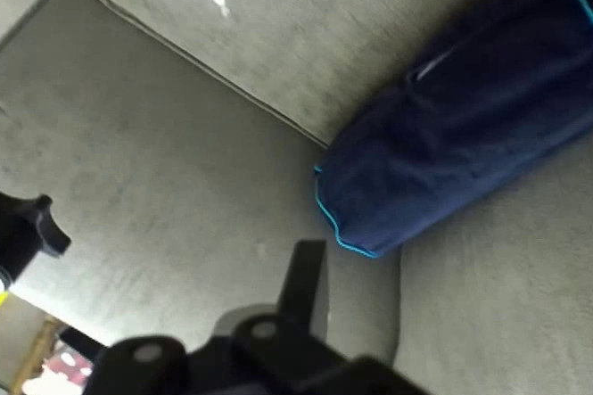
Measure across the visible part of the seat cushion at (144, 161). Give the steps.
Actual span ≈ 33.0 cm
Opposite edges: (36, 304), (210, 76)
Apparent span = √((210 − 36)² + (304 − 76)²) = 287 px
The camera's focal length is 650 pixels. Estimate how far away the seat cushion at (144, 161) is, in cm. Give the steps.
Depth = focal length × actual span / apparent span = 650 × 33.0 / 287 = 74.7 cm
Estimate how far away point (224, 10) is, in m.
0.773
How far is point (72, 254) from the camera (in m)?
0.701
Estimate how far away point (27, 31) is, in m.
0.733
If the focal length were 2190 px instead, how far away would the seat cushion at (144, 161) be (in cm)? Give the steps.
Depth = focal length × actual span / apparent span = 2190 × 33.0 / 287 = 251.8 cm
